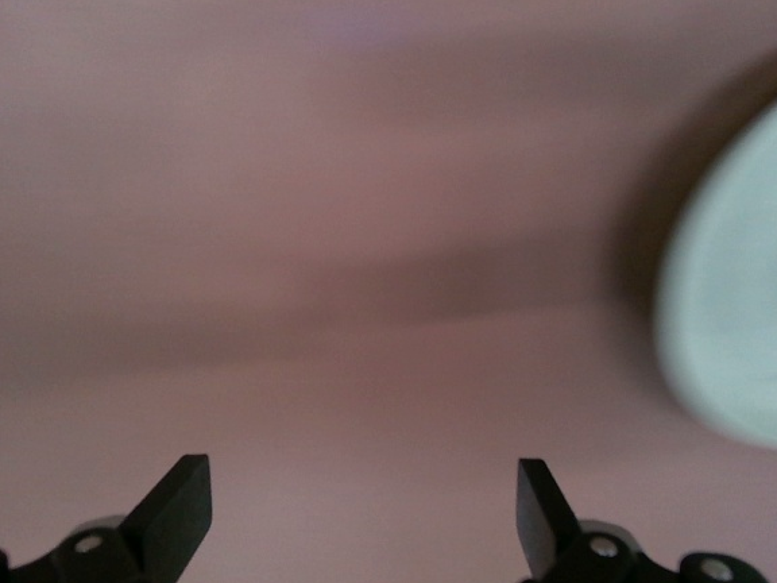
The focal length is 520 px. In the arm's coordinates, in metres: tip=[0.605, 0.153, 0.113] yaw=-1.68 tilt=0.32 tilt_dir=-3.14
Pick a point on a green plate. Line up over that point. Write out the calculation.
Green plate: at (762, 292)
Going straight down, the gripper lands at: (370, 307)
Gap right in the image ≈ 0.202 m
Gap up in the image ≈ 0.003 m
Image right, in the arm's axes = (cos(yaw), sin(yaw)) = (cos(-1.68), sin(-1.68)) = (-0.109, -0.994)
Image up, in the arm's axes = (-sin(yaw), cos(yaw)) = (0.994, -0.109)
Move = gap right × image right + gap up × image up = 0.202 × (-0.109, -0.994) + 0.003 × (0.994, -0.109) = (-0.019, -0.201) m
Goal = tip + move = (0.605, 0.153) + (-0.019, -0.201) = (0.586, -0.048) m
Length of the move = √((-0.019)² + (-0.201)²) = 0.202 m
Lined up to begin with (within 0.02 m)? 0.202 ≥ 0.02, so no
